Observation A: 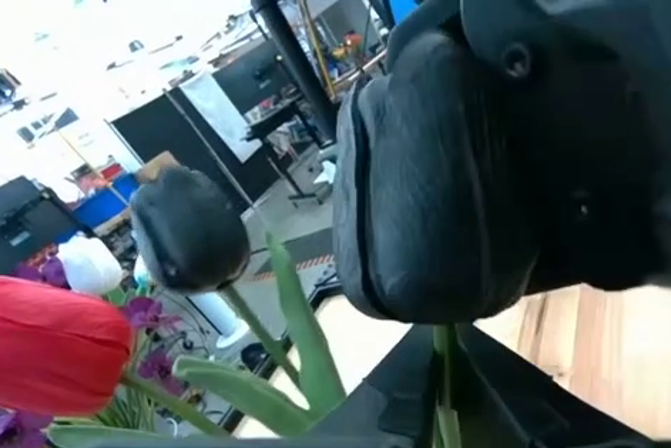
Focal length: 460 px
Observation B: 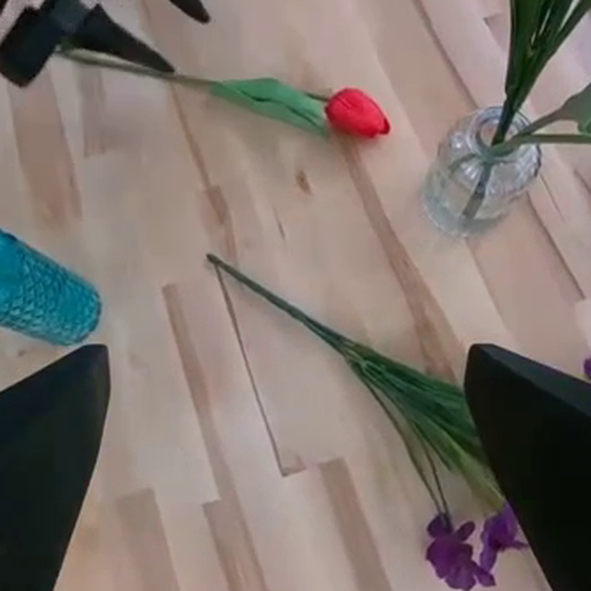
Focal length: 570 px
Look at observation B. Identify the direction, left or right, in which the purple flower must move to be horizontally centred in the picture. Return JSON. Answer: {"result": "left"}
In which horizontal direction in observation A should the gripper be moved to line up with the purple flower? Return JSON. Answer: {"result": "left"}
